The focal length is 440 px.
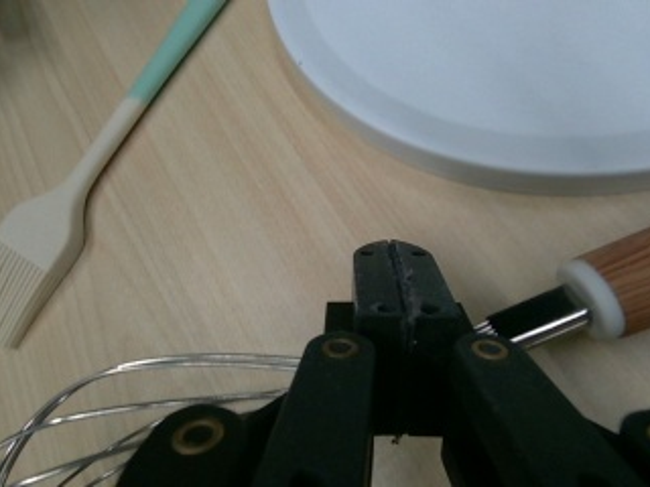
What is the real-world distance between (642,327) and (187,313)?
0.408 feet

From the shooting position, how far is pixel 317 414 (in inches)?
2.20

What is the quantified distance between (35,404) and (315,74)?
0.141 meters

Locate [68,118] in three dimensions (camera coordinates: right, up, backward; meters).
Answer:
(-0.105, 0.051, -0.185)

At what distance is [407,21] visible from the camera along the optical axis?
14.3 cm

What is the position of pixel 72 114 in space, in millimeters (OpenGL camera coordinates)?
(-104, 53, -185)

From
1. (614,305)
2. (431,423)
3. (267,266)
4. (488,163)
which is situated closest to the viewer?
(431,423)

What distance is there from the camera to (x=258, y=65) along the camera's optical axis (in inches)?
6.56

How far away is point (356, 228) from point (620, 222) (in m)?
0.073

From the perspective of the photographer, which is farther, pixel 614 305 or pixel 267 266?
pixel 267 266

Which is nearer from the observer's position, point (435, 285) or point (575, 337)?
point (435, 285)

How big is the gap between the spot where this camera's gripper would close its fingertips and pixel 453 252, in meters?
0.027

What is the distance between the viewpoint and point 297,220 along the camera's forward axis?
142 mm

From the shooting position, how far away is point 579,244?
116mm

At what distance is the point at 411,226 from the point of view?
131 millimetres

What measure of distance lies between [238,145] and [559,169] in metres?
0.103

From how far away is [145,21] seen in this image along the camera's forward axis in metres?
0.191

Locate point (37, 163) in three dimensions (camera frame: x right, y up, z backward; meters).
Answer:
(-0.115, 0.032, -0.181)

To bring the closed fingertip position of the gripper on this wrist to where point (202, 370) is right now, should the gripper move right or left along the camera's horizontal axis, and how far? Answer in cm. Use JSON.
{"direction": "left", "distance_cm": 5.1}

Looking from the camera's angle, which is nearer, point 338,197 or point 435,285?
point 435,285

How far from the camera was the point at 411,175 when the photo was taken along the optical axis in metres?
0.136

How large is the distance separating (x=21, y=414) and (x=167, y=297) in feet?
0.200

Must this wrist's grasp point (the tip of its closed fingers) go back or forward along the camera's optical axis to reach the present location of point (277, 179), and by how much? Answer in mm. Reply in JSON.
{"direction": "forward", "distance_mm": 37}

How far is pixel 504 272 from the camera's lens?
11.9 centimetres

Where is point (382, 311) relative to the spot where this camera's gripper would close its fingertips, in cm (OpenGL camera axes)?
(-0.4, -0.5, 3.4)

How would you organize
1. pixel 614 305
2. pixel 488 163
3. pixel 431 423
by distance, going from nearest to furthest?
1. pixel 431 423
2. pixel 614 305
3. pixel 488 163

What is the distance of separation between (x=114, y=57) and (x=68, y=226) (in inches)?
3.11
